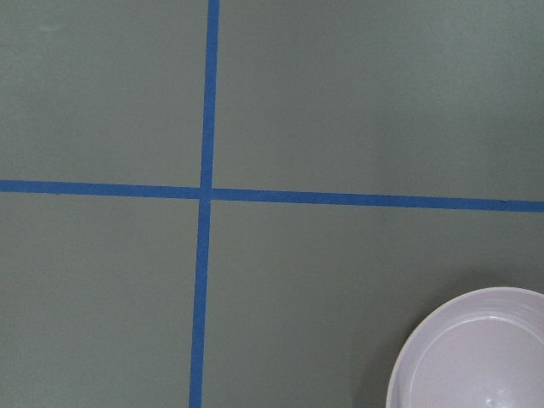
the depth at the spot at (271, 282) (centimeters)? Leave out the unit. 33.8
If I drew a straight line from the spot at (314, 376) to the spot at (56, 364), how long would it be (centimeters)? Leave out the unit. 21.3
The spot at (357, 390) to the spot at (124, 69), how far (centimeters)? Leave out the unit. 34.4
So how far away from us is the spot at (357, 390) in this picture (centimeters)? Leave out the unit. 33.3
